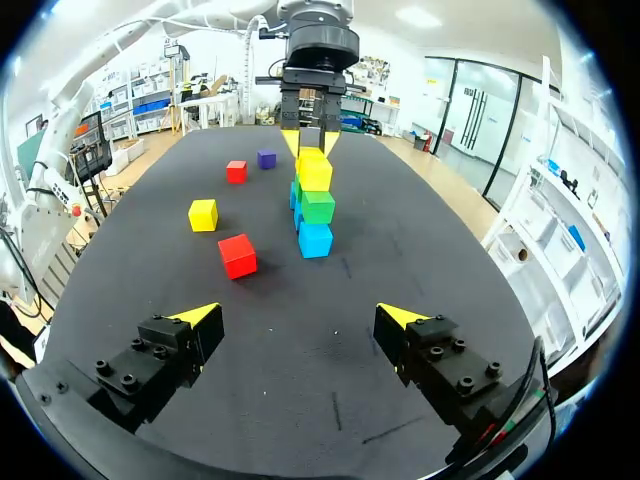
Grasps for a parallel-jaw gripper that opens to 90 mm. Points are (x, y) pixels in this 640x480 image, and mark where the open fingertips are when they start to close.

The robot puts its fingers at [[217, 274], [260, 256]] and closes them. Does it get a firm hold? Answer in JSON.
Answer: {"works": true}

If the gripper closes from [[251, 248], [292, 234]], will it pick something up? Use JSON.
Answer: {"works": false, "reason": "finger_hits_object"}

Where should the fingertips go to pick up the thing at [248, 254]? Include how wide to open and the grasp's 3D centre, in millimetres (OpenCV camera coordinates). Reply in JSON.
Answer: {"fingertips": [[214, 270], [261, 254]], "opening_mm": 53, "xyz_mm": [-70, 32, 212]}

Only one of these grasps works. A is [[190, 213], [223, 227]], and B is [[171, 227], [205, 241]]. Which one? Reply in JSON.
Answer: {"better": "A", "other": "slips"}

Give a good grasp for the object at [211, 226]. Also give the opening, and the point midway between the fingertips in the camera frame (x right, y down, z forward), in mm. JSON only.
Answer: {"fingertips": [[186, 221], [224, 220]], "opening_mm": 53, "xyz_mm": [-132, -15, 254]}

